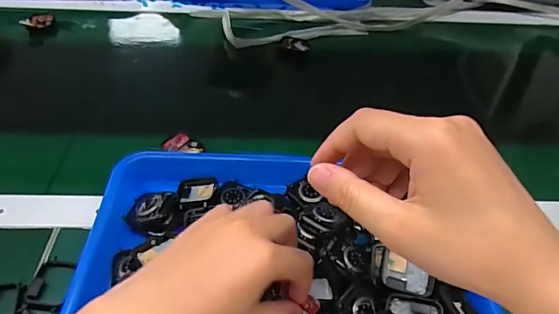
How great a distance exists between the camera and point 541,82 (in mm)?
1513

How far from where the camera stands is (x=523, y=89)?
5.159 ft

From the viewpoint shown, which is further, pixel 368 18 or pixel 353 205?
pixel 368 18

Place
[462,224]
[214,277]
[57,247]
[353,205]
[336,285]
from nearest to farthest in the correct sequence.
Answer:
[462,224] < [353,205] < [214,277] < [336,285] < [57,247]

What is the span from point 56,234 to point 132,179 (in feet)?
0.281

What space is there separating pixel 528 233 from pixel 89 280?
0.307 m

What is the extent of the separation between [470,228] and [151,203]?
29.5 cm

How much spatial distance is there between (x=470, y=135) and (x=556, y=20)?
0.699m

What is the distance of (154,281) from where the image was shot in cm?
25.2

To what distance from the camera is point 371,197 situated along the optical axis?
217mm

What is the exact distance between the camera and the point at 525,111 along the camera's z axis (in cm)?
157.6

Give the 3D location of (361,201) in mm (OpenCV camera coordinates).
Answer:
(40, 22, 217)

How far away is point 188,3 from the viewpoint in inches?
30.58

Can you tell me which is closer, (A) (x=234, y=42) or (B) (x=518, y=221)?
(B) (x=518, y=221)

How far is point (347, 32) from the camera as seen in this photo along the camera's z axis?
70.9cm

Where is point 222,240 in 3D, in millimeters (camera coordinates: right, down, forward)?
(-32, 48, 260)

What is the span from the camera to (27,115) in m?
1.627

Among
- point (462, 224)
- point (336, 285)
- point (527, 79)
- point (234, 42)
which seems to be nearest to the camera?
point (462, 224)

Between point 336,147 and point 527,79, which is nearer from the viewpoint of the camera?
point 336,147

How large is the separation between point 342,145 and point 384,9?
22.40 inches

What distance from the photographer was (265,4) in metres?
0.767

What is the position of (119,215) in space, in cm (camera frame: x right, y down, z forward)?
(-13.9, 5.2, 40.4)

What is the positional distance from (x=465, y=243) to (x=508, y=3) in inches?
28.58
